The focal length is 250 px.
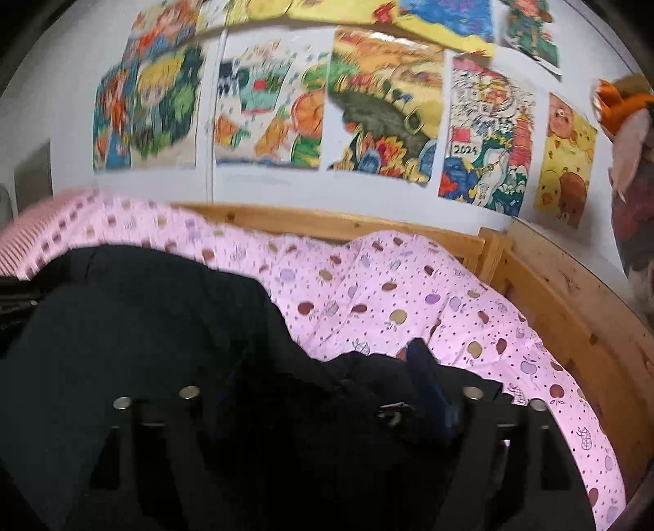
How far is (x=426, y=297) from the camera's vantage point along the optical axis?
288 millimetres

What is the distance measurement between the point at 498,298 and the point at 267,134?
54.7 centimetres

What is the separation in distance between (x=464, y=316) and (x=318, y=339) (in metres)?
0.16

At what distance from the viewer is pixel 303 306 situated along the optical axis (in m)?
0.28

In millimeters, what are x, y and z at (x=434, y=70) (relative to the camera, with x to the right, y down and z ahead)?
(240, -475, 401)

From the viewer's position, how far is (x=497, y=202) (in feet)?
1.79

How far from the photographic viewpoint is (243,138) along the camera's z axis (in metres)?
0.50

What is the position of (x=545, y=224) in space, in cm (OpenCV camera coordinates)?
(65.3, -16.0, 55.2)

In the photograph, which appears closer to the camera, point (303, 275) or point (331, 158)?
point (303, 275)

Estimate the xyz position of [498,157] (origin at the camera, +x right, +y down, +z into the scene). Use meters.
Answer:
(0.431, -0.305, 0.489)

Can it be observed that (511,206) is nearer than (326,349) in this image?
No

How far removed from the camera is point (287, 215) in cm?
52.5

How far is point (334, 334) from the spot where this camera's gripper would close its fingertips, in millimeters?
132

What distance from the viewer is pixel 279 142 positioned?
50.5 cm

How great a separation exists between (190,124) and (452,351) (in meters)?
0.70

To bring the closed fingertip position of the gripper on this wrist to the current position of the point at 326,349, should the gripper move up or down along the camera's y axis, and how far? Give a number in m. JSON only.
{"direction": "down", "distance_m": 0.034}

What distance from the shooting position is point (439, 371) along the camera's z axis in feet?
0.28

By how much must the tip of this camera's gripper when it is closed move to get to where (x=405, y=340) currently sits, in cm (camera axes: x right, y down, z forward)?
(7.6, 2.7, 11.7)

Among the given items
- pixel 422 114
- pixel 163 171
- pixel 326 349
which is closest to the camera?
pixel 326 349

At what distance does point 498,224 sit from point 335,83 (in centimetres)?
53.8

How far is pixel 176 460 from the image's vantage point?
42mm

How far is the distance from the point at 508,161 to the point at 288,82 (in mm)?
573

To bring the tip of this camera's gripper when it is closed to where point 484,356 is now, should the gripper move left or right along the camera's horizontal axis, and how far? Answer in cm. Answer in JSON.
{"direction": "right", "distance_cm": 15.1}

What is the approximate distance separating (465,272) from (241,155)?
52.4 centimetres

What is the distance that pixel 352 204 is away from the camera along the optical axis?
57.0cm

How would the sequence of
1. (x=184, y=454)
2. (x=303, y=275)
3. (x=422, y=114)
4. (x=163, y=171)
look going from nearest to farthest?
1. (x=184, y=454)
2. (x=303, y=275)
3. (x=422, y=114)
4. (x=163, y=171)
